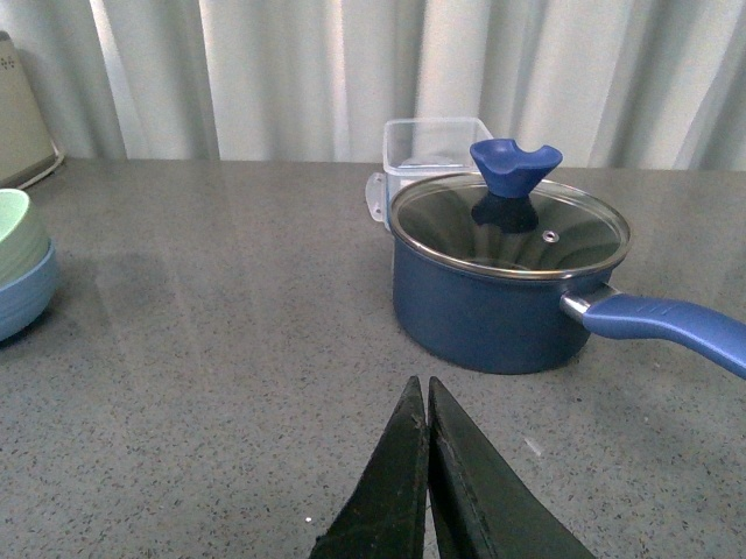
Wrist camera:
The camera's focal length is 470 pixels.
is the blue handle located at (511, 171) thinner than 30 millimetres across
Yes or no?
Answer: no
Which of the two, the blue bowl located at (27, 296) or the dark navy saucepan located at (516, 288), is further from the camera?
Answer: the blue bowl
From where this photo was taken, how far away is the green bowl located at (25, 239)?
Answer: roughly 335 millimetres
